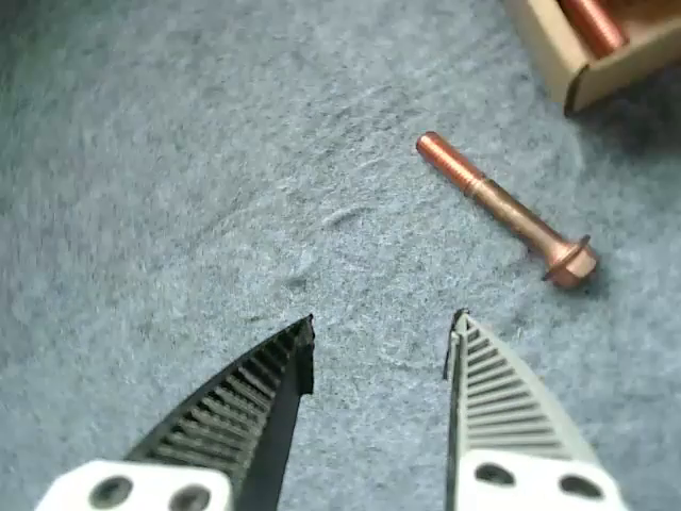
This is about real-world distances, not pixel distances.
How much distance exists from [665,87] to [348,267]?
4.83 inches

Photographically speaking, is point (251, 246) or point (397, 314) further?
point (251, 246)

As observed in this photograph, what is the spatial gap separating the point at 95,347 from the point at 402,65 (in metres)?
0.214

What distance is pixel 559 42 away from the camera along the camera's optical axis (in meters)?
0.116

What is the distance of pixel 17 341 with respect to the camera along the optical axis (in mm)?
291

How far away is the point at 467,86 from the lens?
0.572ft

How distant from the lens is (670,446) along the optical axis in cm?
15.4

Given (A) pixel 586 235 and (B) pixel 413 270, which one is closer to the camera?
(A) pixel 586 235

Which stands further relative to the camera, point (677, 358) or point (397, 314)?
point (397, 314)

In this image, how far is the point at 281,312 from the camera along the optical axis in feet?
0.693

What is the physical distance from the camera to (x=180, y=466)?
0.080 metres

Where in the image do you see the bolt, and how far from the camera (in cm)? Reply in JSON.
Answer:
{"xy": [504, 208], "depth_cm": 16.4}

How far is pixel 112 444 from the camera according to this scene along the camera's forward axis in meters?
0.264

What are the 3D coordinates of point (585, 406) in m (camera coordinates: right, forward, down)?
(0.083, 0.163, 0.051)

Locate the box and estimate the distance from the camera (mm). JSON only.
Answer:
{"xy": [616, 64], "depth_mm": 120}

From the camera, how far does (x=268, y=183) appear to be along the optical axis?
21.0 cm

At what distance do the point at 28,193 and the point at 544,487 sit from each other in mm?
301

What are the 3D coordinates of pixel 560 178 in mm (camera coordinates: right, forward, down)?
(74, 163, -26)

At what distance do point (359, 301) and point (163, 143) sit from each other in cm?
12.4
